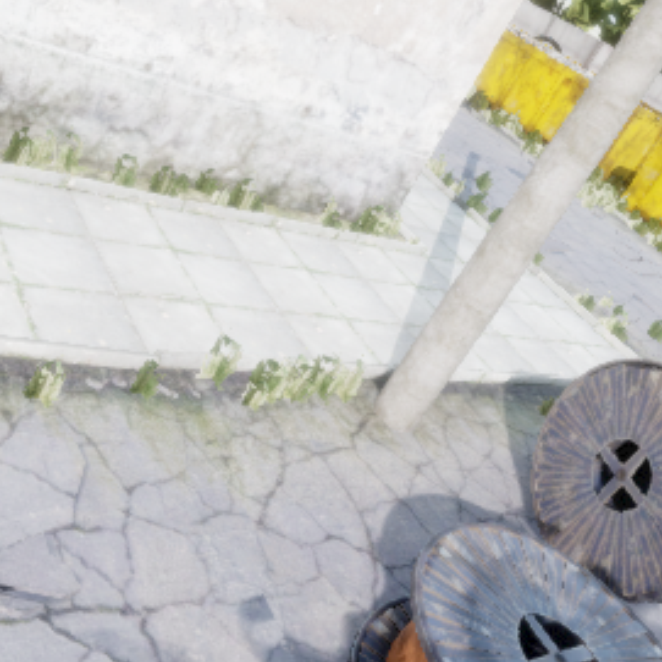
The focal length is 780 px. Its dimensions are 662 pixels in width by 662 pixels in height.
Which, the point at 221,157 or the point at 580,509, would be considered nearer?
the point at 580,509

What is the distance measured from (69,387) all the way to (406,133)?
7316mm

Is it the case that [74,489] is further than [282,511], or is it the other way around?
[282,511]

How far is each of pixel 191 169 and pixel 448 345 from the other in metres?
4.65

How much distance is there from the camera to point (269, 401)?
729 cm

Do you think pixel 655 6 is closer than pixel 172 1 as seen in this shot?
Yes

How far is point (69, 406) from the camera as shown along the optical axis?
5.96 metres

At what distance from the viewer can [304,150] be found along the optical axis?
11.0 m

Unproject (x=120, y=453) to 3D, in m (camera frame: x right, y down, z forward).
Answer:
(-1.61, 0.92, 5.84)

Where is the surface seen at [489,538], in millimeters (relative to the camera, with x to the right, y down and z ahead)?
(1097, 1456, 5692)

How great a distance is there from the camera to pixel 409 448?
786 cm

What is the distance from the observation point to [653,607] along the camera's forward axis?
771 centimetres

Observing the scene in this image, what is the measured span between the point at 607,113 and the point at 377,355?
148 inches

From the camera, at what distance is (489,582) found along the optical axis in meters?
5.31

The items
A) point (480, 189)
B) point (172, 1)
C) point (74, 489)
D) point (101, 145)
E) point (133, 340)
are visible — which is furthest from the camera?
point (480, 189)

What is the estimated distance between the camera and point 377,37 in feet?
34.0

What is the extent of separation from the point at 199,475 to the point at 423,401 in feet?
8.75

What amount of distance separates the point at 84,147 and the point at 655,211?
19.6 metres

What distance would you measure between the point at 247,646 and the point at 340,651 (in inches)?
27.8

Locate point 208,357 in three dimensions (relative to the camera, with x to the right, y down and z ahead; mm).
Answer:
(-1150, 240, 7169)

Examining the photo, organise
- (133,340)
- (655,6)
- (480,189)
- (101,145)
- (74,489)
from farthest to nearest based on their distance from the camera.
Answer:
(480,189)
(101,145)
(133,340)
(655,6)
(74,489)

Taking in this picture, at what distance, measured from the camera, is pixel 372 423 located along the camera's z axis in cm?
790

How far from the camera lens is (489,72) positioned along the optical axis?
29.2 meters
